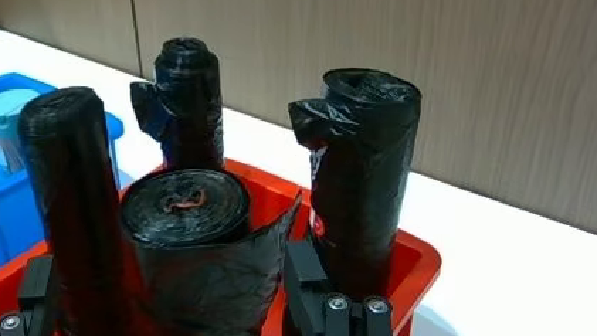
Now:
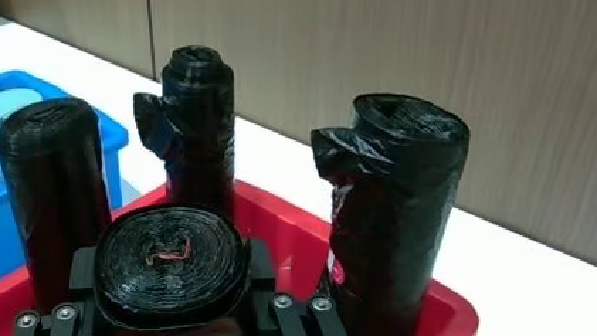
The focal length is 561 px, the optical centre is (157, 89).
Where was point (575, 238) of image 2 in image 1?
[529, 194]
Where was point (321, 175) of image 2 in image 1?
[299, 141]
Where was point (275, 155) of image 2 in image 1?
[259, 138]
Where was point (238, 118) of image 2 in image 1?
[223, 104]
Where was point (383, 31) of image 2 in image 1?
[351, 18]
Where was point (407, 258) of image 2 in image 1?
[375, 206]
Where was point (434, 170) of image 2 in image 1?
[393, 128]
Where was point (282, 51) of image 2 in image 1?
[261, 42]
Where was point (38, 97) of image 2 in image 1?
[37, 94]
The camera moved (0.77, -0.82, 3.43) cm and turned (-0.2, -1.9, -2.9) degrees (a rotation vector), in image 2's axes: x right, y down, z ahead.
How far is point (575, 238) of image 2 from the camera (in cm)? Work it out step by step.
Match in image 1: (529, 194)
Lens distortion: small
With the camera's turn undone = (529, 194) rotated by (0.2, 1.9, 2.9) degrees = (550, 214)
Parallax in x = 550 - 575 = -25 px
Pixels from centre = 550 - 157 = 393 px
Depth = (focal length * move right - pixels from centre * move ahead) / parallax = (561 * 0.77 - 393 * 3.43) / (-25) = (431.97 - 1347.99) / (-25) = -916.02 / (-25) = 36.6 cm
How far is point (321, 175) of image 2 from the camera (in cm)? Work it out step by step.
Match in image 1: (299, 141)
Lens distortion: small
With the camera's turn undone = (299, 141) rotated by (0.2, 1.9, 2.9) degrees = (316, 147)
Parallax in y = 147 - 175 = -28 px
Pixels from centre = 147 - 89 = 58 px
Depth = (focal length * move down - pixels from centre * move ahead) / parallax = (561 * (-0.82) - 58 * 3.43) / (-28) = (-460.02 - 198.94) / (-28) = -658.96 / (-28) = 23.5 cm
